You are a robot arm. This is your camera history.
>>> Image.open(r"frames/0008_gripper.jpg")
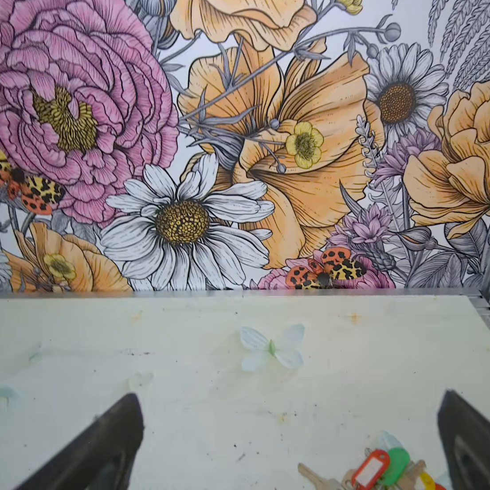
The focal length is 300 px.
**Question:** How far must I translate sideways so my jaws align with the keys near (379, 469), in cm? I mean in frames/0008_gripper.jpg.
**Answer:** right: 9.5

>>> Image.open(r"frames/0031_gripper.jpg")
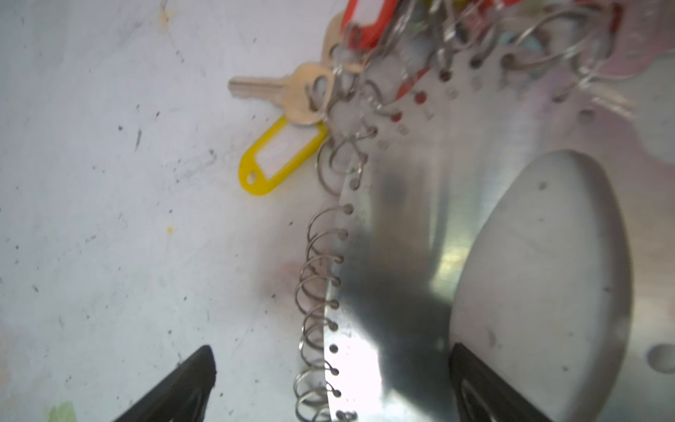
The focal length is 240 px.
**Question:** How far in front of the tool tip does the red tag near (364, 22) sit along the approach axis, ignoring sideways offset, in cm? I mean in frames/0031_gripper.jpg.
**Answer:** 5.0

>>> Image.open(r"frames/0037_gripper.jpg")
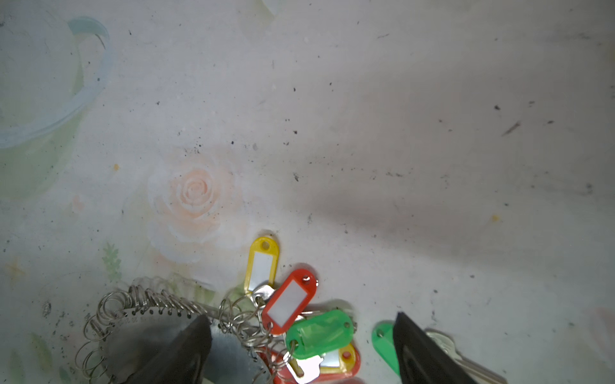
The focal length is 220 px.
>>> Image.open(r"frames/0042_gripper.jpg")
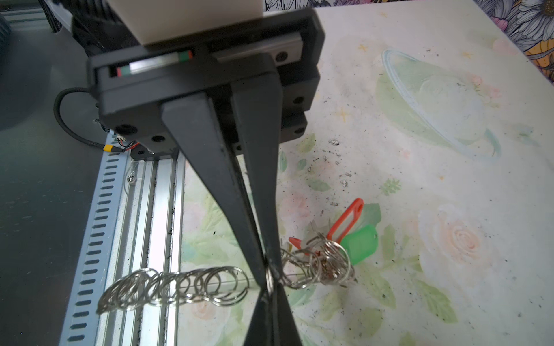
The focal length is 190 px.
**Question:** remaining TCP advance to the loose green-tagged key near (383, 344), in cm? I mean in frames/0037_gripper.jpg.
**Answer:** 2.8

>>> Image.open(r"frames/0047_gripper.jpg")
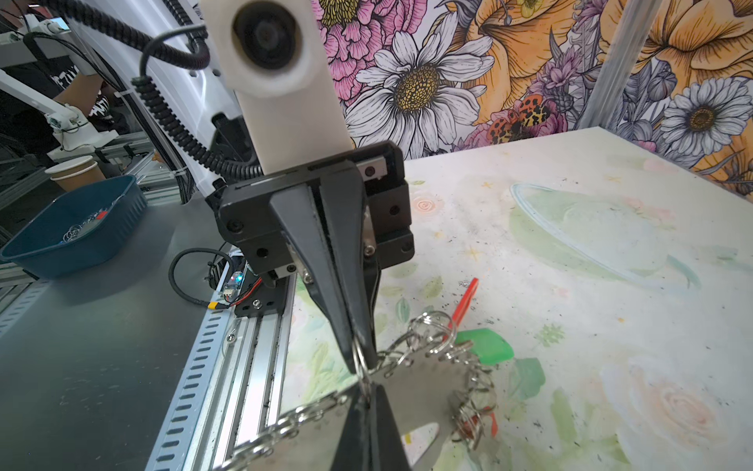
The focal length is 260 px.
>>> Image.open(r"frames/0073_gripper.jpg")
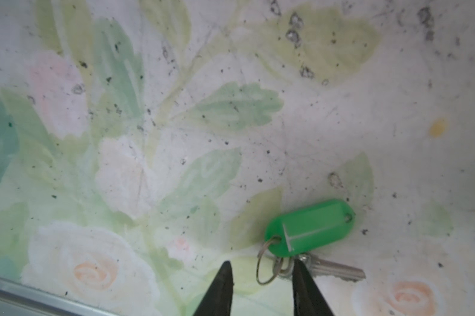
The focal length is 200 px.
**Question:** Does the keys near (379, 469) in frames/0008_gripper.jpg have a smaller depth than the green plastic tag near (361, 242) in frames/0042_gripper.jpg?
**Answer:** No

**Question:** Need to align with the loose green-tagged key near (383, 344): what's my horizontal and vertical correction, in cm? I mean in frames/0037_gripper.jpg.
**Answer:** right: 5.7 and down: 5.9

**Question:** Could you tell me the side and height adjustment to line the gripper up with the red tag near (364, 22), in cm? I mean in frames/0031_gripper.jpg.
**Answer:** right: 1.4 and up: 11.0

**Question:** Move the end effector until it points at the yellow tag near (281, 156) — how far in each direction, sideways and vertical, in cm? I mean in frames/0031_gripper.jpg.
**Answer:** left: 2.1 and up: 6.4

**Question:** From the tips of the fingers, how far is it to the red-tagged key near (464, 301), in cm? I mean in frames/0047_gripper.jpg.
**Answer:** 28.0

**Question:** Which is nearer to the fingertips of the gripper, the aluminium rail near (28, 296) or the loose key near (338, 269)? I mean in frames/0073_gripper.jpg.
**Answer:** loose key

